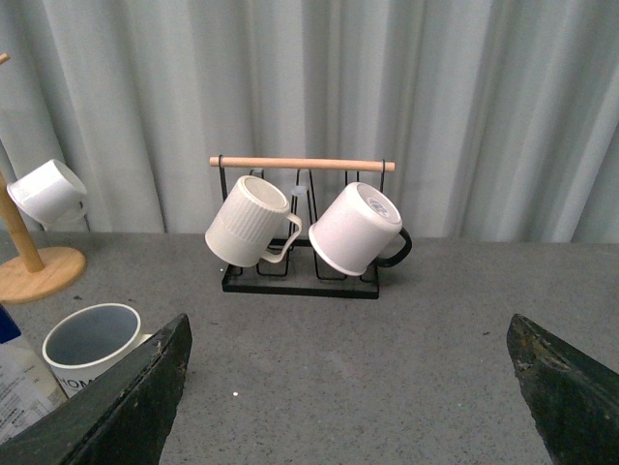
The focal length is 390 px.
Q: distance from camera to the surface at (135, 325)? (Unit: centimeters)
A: 37 cm
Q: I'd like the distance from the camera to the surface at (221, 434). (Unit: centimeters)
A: 37 cm
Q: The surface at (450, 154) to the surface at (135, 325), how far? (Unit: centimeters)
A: 52 cm
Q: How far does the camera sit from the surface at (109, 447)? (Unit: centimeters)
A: 7 cm
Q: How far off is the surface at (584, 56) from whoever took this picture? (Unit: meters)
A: 0.55 m
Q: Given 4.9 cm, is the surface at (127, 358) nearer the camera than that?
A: No
